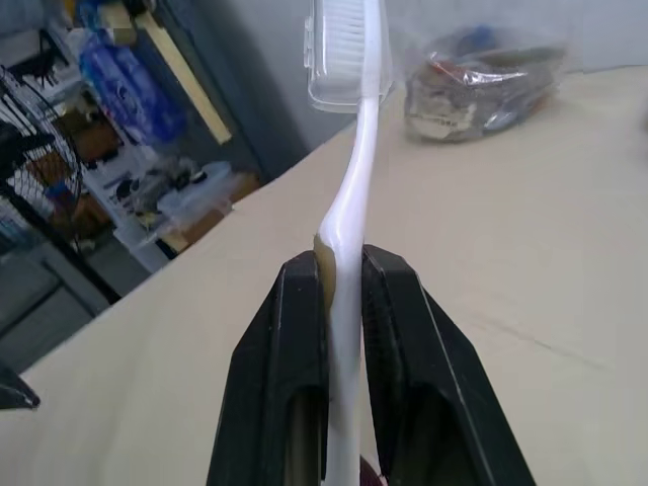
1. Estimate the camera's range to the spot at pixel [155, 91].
That's 109 cm.
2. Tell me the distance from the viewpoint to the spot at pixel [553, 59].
That's 43 cm.
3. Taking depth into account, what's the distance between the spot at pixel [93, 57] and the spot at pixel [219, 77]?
About 39 cm.
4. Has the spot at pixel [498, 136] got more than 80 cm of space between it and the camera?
Nope.
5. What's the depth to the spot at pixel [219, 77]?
I'd say 98 cm.
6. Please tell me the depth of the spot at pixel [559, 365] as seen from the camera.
Roughly 24 cm.
